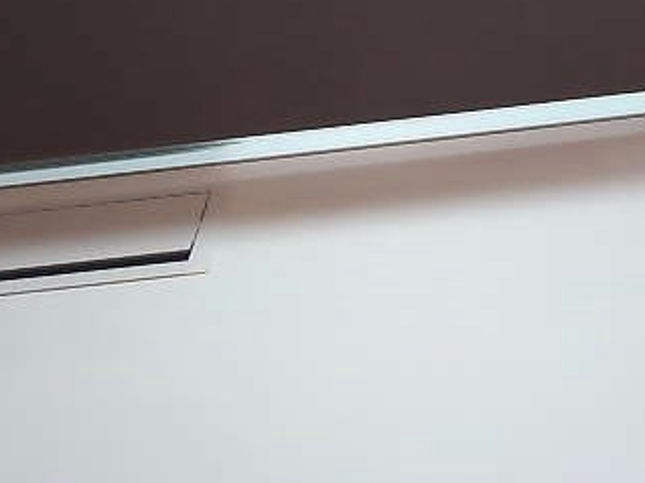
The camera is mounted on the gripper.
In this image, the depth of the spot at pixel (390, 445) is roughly 369 millimeters.
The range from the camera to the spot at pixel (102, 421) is 410 millimeters.
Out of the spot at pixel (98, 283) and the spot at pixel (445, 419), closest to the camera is the spot at pixel (445, 419).
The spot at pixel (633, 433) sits 353 millimeters from the camera.
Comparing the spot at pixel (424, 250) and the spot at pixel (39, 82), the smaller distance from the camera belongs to the spot at pixel (424, 250).
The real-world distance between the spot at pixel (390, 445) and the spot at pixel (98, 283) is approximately 225 millimeters.
